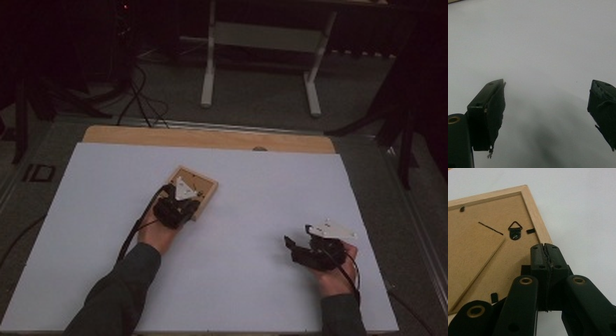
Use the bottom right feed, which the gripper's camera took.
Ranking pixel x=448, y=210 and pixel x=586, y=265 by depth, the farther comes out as pixel x=448, y=210.
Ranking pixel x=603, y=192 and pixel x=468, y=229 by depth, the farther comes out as pixel x=603, y=192.
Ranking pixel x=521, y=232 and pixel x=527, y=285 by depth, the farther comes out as pixel x=521, y=232.
